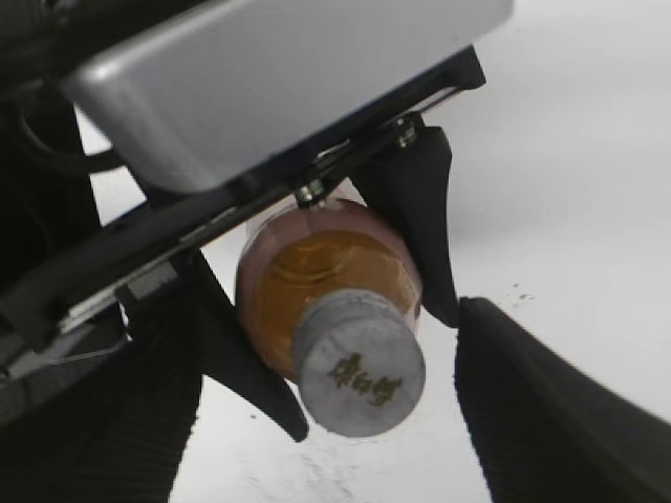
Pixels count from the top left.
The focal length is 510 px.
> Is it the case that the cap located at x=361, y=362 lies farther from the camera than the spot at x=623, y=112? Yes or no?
no
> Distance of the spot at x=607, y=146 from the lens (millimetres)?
342 millimetres
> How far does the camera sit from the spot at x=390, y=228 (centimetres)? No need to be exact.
17 centimetres
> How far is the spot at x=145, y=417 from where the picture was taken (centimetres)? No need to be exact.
9 centimetres
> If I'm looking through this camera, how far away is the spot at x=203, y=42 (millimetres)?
66 millimetres
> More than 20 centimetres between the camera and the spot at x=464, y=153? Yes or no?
yes
